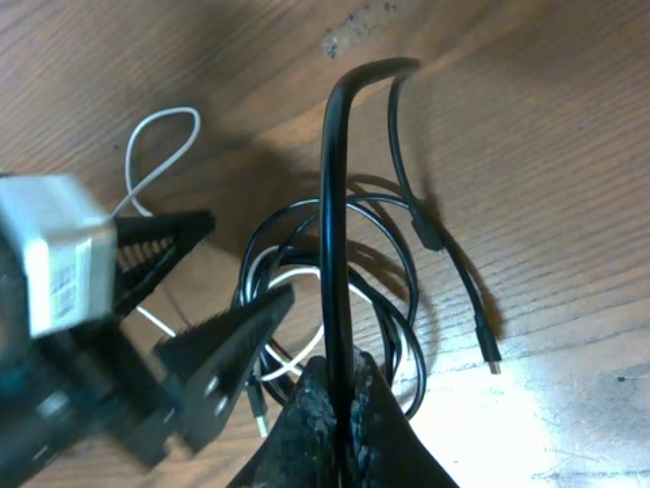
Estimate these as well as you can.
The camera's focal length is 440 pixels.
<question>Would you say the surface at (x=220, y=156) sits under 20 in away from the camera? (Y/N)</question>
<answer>Y.</answer>
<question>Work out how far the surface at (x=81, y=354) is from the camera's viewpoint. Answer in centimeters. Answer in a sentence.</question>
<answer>Measured from the camera, the surface at (x=81, y=354) is 17.2 cm away.</answer>
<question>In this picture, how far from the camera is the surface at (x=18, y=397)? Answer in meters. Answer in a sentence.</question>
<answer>The surface at (x=18, y=397) lies at roughly 0.171 m from the camera.</answer>
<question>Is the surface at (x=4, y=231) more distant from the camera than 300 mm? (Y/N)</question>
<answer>N.</answer>
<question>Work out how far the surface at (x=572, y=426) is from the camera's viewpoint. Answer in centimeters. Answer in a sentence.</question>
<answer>The z-distance from the camera to the surface at (x=572, y=426) is 23.3 cm.</answer>
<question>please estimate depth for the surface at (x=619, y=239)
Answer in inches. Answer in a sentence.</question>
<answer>The distance between the lens and the surface at (x=619, y=239) is 8.4 in.</answer>
